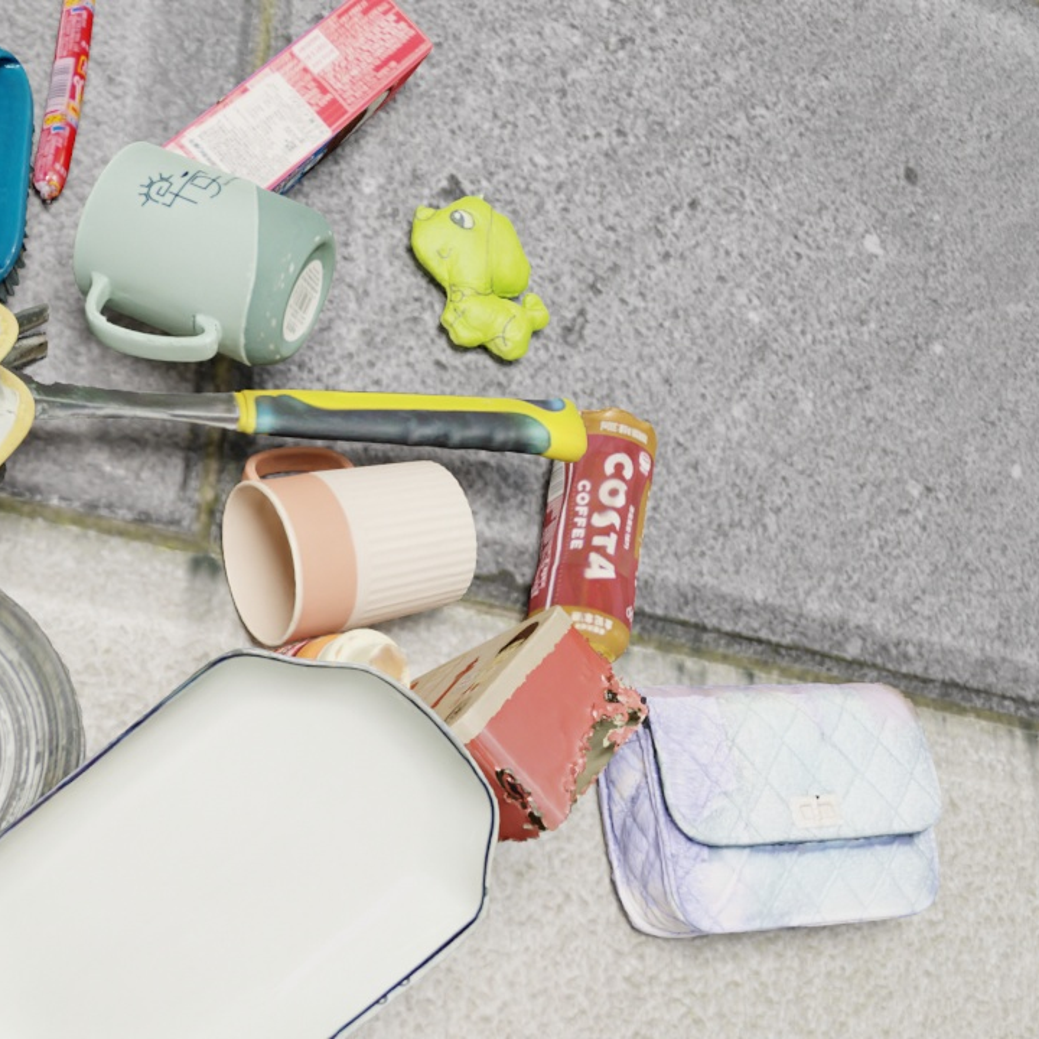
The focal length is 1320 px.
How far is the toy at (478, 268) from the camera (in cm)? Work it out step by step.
Edges: (451, 202), (514, 361)
Actual size ~ 10.3 cm
Size in the image = sqrt((514 - 451)**2 + (361 - 202)**2) = 171 px
Depth = focal length * actual size / size in the image = 1320 * 10.3 / 171 = 79.5 cm
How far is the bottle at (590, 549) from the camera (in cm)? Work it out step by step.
Edges: (614, 406), (577, 630)
Actual size ~ 12.8 cm
Size in the image = sqrt((614 - 577)**2 + (630 - 406)**2) = 227 px
Depth = focal length * actual size / size in the image = 1320 * 12.8 / 227 = 74.4 cm
